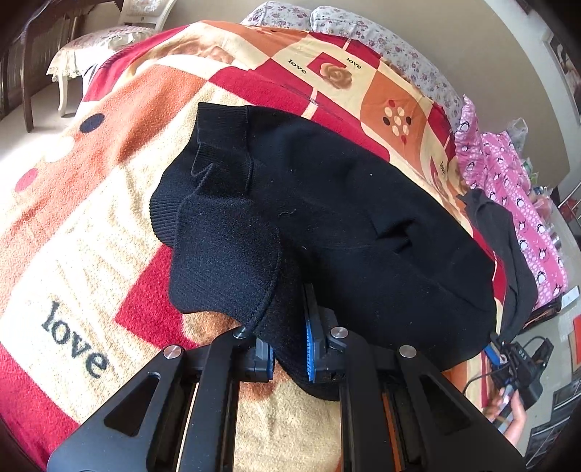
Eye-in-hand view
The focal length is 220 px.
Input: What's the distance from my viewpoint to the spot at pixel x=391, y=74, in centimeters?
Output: 57.7 cm
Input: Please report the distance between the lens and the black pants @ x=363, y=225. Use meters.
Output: 0.194 m
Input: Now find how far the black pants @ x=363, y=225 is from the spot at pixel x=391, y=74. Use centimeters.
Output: 75.1 cm
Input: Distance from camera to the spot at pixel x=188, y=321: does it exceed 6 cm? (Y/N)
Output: Y
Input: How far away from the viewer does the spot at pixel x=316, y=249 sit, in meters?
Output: 0.163 m
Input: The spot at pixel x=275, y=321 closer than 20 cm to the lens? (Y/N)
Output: Y
